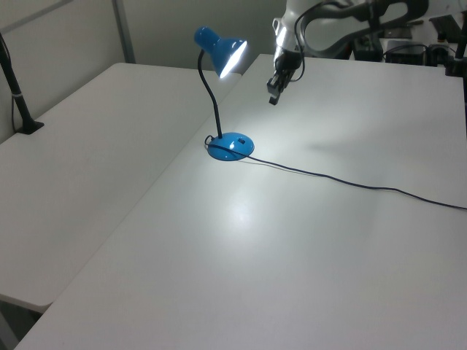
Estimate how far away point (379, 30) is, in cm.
89.0
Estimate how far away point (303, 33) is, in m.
0.953
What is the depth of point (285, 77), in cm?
115.7
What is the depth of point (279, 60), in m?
1.120
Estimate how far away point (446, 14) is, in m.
0.873
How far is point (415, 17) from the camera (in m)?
0.857
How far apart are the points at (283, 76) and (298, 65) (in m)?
0.047
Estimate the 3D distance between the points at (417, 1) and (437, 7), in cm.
4.5
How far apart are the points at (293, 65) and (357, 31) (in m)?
0.238
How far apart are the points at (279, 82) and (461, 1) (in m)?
0.456
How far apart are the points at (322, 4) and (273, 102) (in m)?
0.302
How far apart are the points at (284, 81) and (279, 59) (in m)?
0.068
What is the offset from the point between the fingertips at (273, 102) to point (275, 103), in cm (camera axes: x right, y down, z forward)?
0.5, 0.4, -1.2
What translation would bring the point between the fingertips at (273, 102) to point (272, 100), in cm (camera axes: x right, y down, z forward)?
-0.3, -0.1, -1.7
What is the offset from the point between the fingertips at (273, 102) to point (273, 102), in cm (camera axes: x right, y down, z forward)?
0.0, 0.3, -1.9
